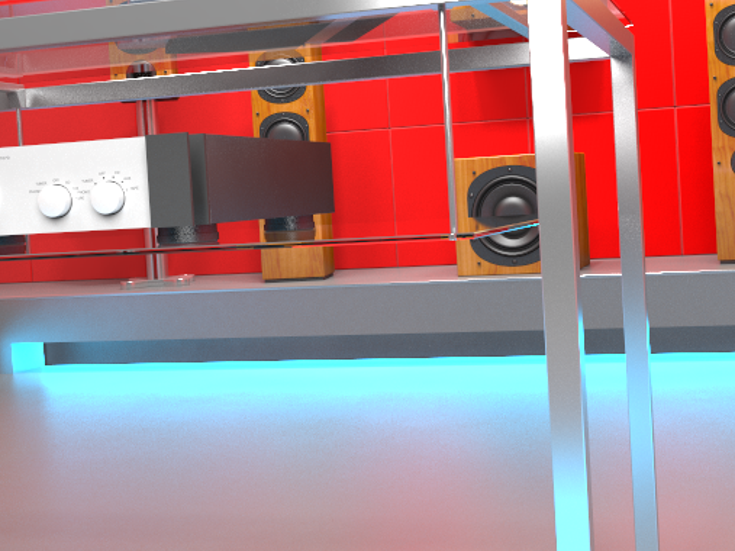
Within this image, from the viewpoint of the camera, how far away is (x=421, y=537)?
6.32ft

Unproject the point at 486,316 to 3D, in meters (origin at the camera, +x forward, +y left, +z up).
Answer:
(3.74, -0.35, -0.12)

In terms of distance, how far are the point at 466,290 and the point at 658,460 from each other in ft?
4.75

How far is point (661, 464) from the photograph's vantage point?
2316 mm

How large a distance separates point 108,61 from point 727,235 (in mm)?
2676

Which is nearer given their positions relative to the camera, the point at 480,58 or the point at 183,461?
the point at 480,58

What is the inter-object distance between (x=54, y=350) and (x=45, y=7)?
345cm

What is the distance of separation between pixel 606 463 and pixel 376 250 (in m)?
2.37

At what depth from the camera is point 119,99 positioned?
1.60 m

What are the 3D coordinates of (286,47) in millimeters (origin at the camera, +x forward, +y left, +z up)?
(1446, 92, 258)

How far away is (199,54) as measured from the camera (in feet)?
4.81

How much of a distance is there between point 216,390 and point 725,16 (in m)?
1.82

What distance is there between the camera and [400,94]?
15.0ft

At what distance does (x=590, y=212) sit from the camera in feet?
14.5

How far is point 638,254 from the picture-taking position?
1.43 metres

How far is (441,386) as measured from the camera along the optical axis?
3402 mm

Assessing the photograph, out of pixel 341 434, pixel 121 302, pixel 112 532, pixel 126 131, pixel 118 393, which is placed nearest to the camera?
pixel 112 532

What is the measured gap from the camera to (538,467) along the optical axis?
2354 mm

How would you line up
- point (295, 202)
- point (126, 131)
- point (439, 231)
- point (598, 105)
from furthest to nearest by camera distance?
point (126, 131), point (598, 105), point (295, 202), point (439, 231)

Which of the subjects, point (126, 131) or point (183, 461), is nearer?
point (183, 461)

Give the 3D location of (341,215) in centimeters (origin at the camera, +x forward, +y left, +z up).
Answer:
(468, 9, 22)

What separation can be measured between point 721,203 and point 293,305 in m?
1.31

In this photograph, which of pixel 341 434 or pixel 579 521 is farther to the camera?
pixel 341 434
